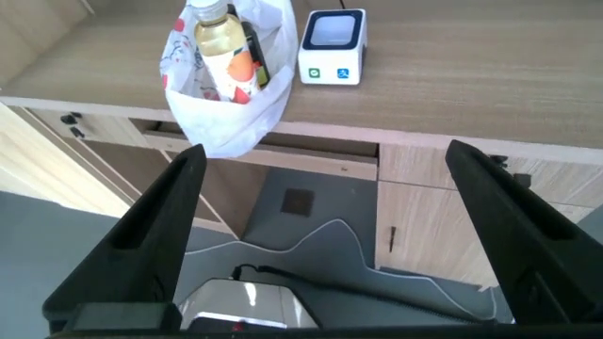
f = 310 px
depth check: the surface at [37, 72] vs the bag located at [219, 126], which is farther the surface at [37, 72]
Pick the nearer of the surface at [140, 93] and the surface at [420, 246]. the surface at [140, 93]
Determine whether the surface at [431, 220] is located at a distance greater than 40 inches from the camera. no
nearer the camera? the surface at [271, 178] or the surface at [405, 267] the surface at [405, 267]
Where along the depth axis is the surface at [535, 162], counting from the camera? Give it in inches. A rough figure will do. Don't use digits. sixteen inches
